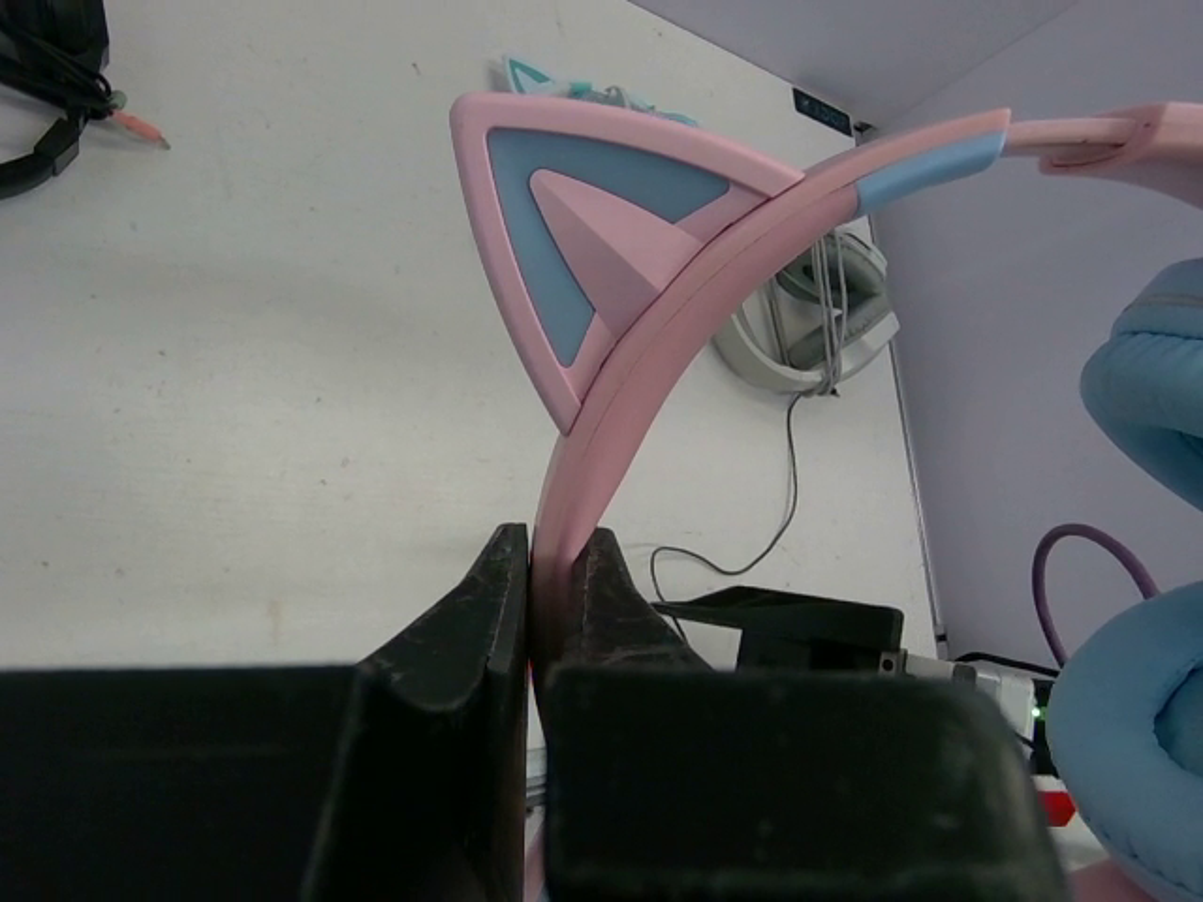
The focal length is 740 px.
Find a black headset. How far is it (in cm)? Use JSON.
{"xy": [51, 38], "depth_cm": 39.8}
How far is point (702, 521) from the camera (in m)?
0.660
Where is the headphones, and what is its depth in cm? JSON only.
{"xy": [841, 264], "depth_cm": 70.8}
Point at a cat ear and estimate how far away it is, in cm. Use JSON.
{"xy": [594, 198], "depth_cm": 11.0}
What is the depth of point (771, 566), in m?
0.697
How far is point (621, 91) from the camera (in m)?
0.659
